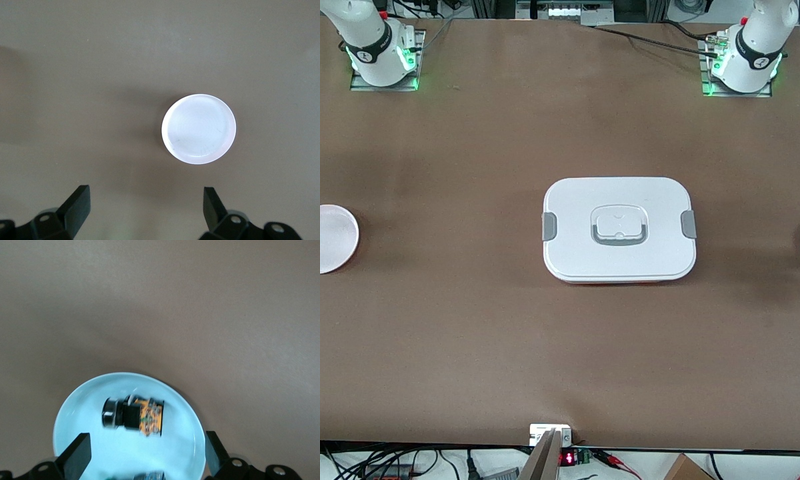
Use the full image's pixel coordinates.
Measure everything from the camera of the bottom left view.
How far does the hand need to go straight ahead to be even with the orange switch at column 134, row 415? Report lengths in mm.
=> 50
In this picture, the orange switch at column 134, row 415 is left of the gripper or right?
=> left
